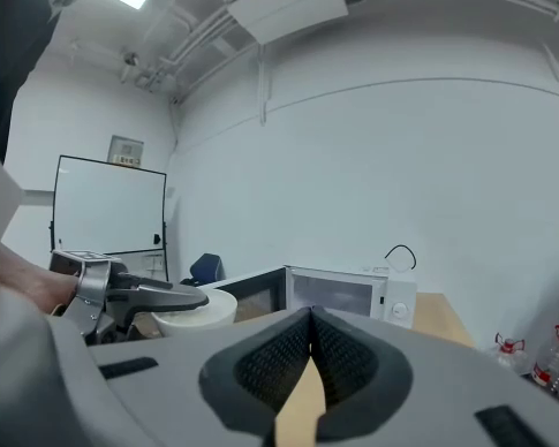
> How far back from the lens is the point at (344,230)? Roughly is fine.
That's 1004 mm.
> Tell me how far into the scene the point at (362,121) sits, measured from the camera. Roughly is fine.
I'd estimate 917 mm.
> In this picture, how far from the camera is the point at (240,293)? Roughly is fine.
Approximately 451 mm.
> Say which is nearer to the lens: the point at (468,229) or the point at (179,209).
Pretty sure it's the point at (468,229).
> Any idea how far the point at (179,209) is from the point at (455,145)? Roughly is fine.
approx 2743 mm
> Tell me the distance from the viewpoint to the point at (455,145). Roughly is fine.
Approximately 608 mm.
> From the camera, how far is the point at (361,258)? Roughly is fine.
945 mm from the camera.
